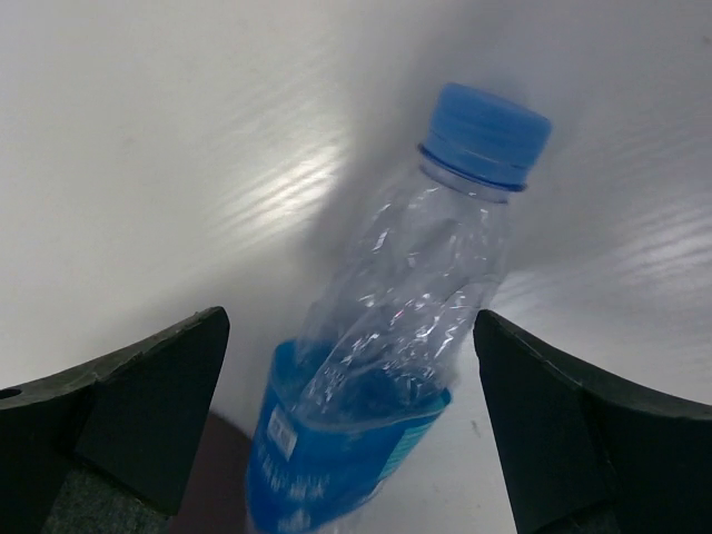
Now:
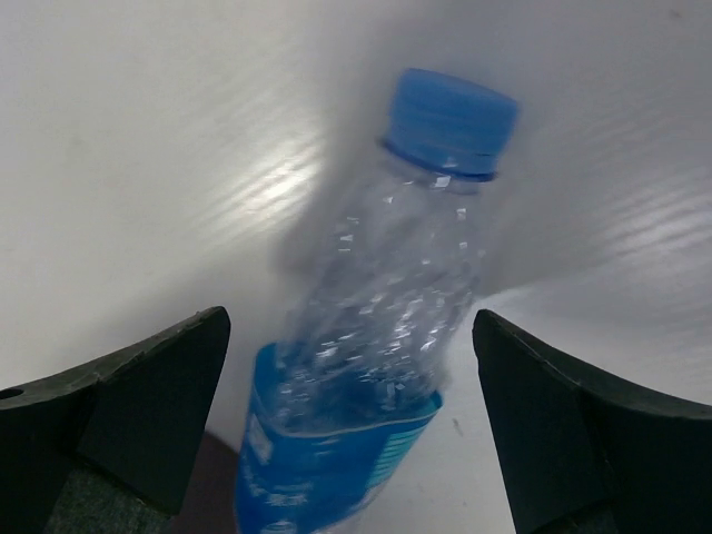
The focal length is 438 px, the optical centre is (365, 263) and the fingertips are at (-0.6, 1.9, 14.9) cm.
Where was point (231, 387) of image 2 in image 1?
[245, 383]
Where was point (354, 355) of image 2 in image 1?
[380, 353]
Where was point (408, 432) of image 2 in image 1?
[419, 427]
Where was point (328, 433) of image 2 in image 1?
[349, 427]
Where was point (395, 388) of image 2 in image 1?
[412, 384]
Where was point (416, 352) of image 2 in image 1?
[434, 350]
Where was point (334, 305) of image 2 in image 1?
[362, 305]
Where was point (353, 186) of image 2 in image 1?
[387, 190]
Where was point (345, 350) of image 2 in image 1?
[372, 348]
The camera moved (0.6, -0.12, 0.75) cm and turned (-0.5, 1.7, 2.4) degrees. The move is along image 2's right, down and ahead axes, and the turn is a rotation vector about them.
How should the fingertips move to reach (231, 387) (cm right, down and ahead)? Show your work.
Match in image 1: (245, 383)
Lens distortion: small
Without the rotation = (245, 383) rotated by (0.5, -1.7, -2.4) degrees = (236, 385)
Parallax in x = 236 − 231 = 5 px, too small to triangulate
Depth by eye ≈ 21.7 cm
Right of the camera = (x − centre x) × depth / focal length = (231 − 365) × 21.7 / 438 = -6.6 cm
Down from the camera = (y − centre y) × depth / focal length = (387 − 263) × 21.7 / 438 = 6.1 cm
Offset = (right, down, depth) − fingertips = (-6.6, 6.1, 21.7) − (-0.6, 1.9, 14.9) = (-6.0, 4.2, 6.8) cm
Between the fingers? no
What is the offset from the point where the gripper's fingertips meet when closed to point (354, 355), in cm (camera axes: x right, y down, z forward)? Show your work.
Match in image 1: (380, 353)
Lens distortion: small
Without the rotation = (380, 353) rotated by (0.5, -1.7, -2.4) degrees = (371, 349)
Parallax in x = 371 − 354 = 17 px
Pixels from centre = 371 − 365 = 6 px
Depth = (focal length × move right − pixels from centre × move ahead) / parallax = (438 × 0.6 − 6 × 0.75) / 17 = (262.8 − 4.5) / 17 = 258.3 / 17 = 15.2 cm
Right of the camera = (x − centre x) × depth / focal length = (354 − 365) × 15.2 / 438 = -0.4 cm
Down from the camera = (y − centre y) × depth / focal length = (355 − 263) × 15.2 / 438 = 3.2 cm
Offset = (right, down, depth) − fingertips = (-0.4, 3.2, 15.2) − (-0.6, 1.9, 14.9) = (0.2, 1.3, 0.3) cm
Between the fingers? maybe
